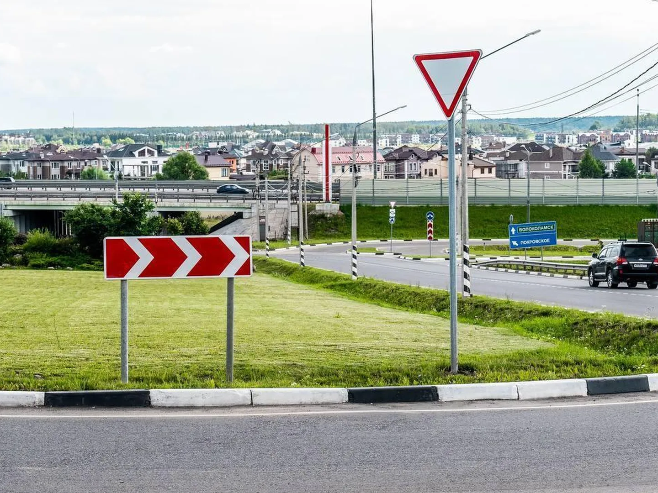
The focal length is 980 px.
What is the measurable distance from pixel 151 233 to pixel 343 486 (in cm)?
5162

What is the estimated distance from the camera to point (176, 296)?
26.5m

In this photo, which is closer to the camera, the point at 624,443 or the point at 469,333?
the point at 624,443

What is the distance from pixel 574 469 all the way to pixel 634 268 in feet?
91.5

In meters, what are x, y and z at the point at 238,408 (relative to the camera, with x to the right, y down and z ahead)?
(-0.89, 1.59, 9.51)

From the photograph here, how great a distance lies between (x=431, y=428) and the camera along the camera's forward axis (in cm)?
864

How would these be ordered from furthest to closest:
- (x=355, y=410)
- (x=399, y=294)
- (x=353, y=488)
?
(x=399, y=294)
(x=355, y=410)
(x=353, y=488)

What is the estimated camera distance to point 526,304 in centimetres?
2280

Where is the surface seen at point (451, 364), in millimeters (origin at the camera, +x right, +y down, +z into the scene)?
(1381, 1330, 11060)

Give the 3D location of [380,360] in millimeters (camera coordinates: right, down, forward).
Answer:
(640, 1408, 12069)

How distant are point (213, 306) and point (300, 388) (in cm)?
1246

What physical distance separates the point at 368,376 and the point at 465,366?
1.33 meters

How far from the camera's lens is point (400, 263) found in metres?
54.4

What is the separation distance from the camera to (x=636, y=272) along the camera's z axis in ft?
111

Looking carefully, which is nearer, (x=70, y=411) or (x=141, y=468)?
(x=141, y=468)

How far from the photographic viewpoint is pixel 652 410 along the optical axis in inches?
373

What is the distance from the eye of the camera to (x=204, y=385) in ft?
33.1

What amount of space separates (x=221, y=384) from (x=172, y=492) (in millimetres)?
3523

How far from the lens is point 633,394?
1052 cm

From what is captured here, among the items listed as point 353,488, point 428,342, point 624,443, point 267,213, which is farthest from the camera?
point 267,213

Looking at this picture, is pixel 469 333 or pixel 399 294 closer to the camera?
pixel 469 333

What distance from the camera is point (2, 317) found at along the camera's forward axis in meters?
17.8

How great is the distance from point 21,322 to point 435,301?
12.5m
